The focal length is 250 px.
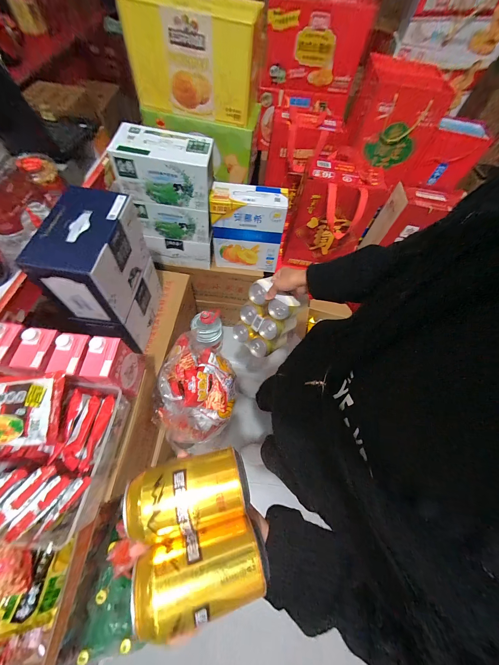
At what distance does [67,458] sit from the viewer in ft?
1.657

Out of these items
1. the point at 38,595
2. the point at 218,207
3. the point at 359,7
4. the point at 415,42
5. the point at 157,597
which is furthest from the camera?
the point at 359,7

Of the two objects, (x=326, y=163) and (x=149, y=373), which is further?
(x=326, y=163)

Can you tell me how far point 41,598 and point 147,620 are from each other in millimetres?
607

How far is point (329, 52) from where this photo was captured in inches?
41.93

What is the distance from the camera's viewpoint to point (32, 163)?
2.159 feet

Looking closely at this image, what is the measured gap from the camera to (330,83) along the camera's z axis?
1.135 meters

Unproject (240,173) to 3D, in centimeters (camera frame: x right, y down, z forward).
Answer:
(-4.2, -72.2, 112.2)

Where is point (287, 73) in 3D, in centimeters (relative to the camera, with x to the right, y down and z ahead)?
(16.7, -115.1, 110.0)

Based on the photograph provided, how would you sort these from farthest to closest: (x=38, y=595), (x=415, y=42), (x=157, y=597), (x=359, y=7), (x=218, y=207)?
(x=359, y=7) → (x=415, y=42) → (x=218, y=207) → (x=38, y=595) → (x=157, y=597)

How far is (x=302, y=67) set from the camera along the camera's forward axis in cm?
110.8

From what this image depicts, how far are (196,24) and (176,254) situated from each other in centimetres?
67.6

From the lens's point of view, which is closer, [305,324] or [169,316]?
[169,316]

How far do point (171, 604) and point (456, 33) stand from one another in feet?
5.811

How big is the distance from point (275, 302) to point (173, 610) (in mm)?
509

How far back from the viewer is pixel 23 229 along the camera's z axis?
2.042 feet

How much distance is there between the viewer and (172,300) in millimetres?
1039

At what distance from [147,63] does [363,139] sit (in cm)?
83.4

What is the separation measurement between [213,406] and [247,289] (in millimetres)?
653

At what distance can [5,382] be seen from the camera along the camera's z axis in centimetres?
50.9

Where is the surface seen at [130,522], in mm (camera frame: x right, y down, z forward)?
(-108, 173, 225)

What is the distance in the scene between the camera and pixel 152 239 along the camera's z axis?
0.979 meters

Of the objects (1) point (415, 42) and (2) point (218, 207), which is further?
(1) point (415, 42)
